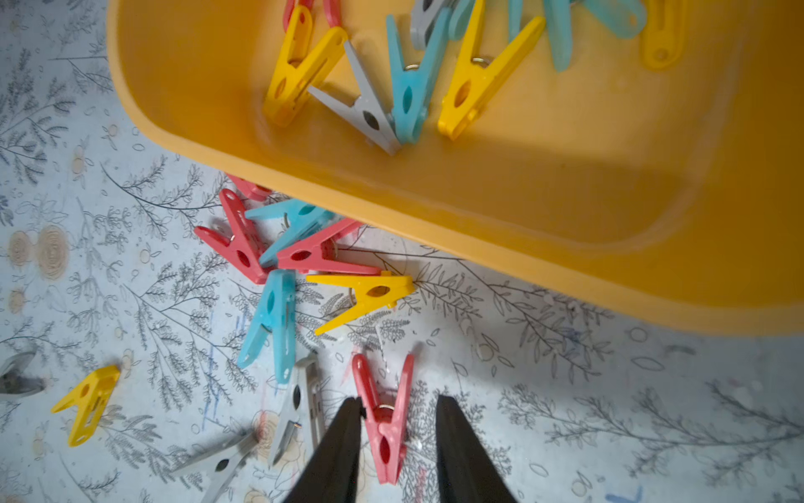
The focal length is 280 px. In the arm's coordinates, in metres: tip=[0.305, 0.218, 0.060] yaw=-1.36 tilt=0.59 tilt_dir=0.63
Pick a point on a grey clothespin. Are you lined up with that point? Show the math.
Grey clothespin: at (367, 116)
Spot straight below the gripper: (424, 366)
Error right in the picture ~ -0.026 m
Error up in the picture ~ 0.115 m
Picture right, in the arm's axes = (cos(yaw), sin(yaw)) = (cos(-1.36), sin(-1.36)) = (0.209, -0.978)
Picture up, in the arm's axes = (-sin(yaw), cos(yaw)) = (0.978, 0.209)
Move = error right * picture right + error up * picture up = -0.026 * (0.209, -0.978) + 0.115 * (0.978, 0.209) = (0.107, 0.049) m
New position = tip + move = (0.305, 0.218) + (0.107, 0.049) = (0.412, 0.267) m
Distance to move = sqrt(0.107**2 + 0.049**2) = 0.118 m
Lined up (within 0.02 m)? 0.118 >= 0.02, so no
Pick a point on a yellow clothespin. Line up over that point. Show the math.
Yellow clothespin: at (90, 395)
Spot straight below the gripper: (424, 366)
Error right in the picture ~ -0.220 m
Error up in the picture ~ -0.034 m
Picture right, in the arm's axes = (cos(yaw), sin(yaw)) = (cos(-1.36), sin(-1.36)) = (0.209, -0.978)
Picture up, in the arm's axes = (-sin(yaw), cos(yaw)) = (0.978, 0.209)
Move = error right * picture right + error up * picture up = -0.220 * (0.209, -0.978) + (-0.034) * (0.978, 0.209) = (-0.079, 0.208) m
New position = tip + move = (0.305, 0.218) + (-0.079, 0.208) = (0.226, 0.426) m
Distance to move = sqrt((-0.079)**2 + 0.208**2) = 0.222 m
Already lined up (within 0.02 m)? 0.222 >= 0.02, so no
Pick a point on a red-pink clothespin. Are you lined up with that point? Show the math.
Red-pink clothespin: at (386, 418)
Spot straight below the gripper: (424, 366)
Error right in the picture ~ -0.019 m
Error up in the picture ~ -0.025 m
Picture right, in the arm's axes = (cos(yaw), sin(yaw)) = (cos(-1.36), sin(-1.36)) = (0.209, -0.978)
Picture up, in the arm's axes = (-sin(yaw), cos(yaw)) = (0.978, 0.209)
Move = error right * picture right + error up * picture up = -0.019 * (0.209, -0.978) + (-0.025) * (0.978, 0.209) = (-0.028, 0.013) m
New position = tip + move = (0.305, 0.218) + (-0.028, 0.013) = (0.277, 0.231) m
Distance to move = sqrt((-0.028)**2 + 0.013**2) = 0.031 m
Lined up (within 0.02 m)? 0.031 >= 0.02, so no
